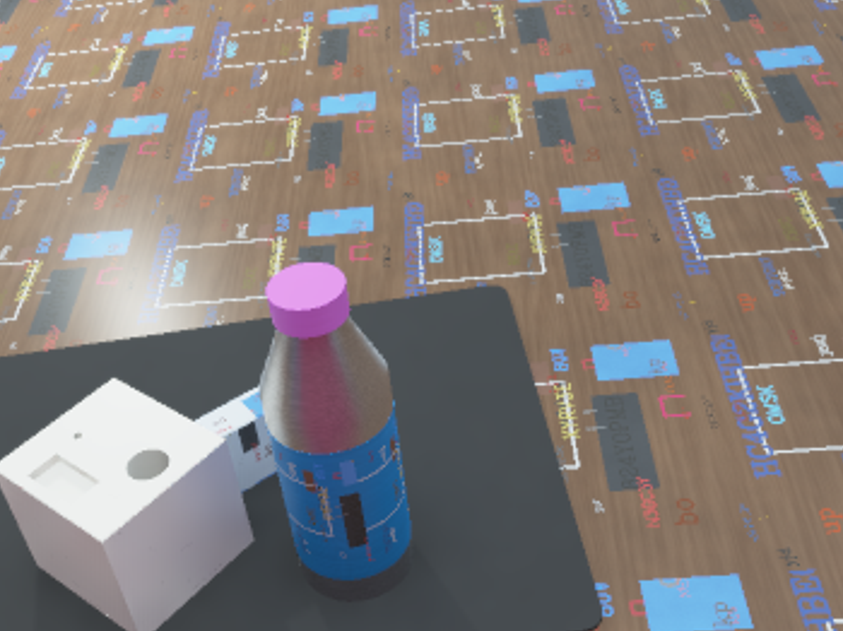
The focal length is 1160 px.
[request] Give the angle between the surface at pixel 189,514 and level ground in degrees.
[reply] 90
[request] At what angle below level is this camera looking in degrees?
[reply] 37
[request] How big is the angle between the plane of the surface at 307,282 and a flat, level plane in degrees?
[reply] 0
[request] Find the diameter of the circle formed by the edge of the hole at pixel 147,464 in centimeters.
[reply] 2
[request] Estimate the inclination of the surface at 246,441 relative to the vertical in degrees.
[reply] 1
